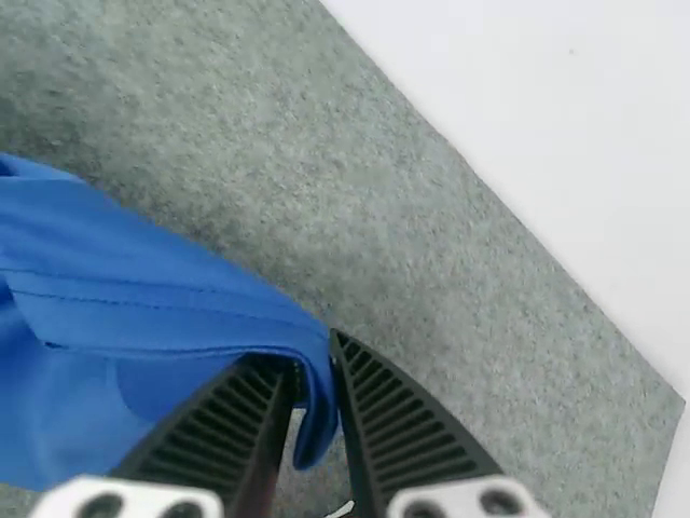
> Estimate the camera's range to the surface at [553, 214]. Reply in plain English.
From the look of it, the surface at [553, 214] is 440 mm from the camera.
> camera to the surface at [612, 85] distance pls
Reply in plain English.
The distance from the camera to the surface at [612, 85] is 334 mm.
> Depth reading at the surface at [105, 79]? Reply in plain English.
The estimated depth of the surface at [105, 79] from the camera is 309 mm.
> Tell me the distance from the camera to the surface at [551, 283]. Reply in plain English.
The z-distance from the camera to the surface at [551, 283] is 479 mm.
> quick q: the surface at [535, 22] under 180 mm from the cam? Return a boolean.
false
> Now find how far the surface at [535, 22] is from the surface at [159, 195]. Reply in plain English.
The estimated distance from the surface at [535, 22] to the surface at [159, 195] is 275 mm.
